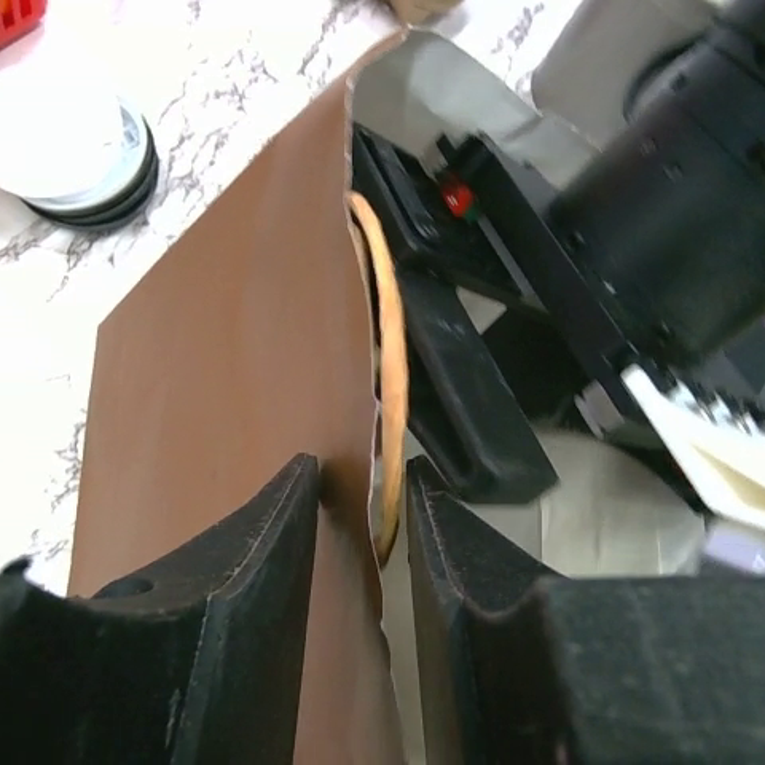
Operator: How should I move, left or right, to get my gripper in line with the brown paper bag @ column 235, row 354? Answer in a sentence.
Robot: Relative to the end effector, the brown paper bag @ column 235, row 354 falls on the left.
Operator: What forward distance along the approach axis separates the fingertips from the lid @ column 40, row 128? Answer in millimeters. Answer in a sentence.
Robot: The fingertips would come level with the lid @ column 40, row 128 after a forward move of 287 mm.
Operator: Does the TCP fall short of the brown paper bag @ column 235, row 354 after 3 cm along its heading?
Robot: Yes
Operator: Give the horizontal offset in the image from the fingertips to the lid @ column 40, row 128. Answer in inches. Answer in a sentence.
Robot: In the left-right direction, the lid @ column 40, row 128 is displaced from the claw by 8 in to the left.
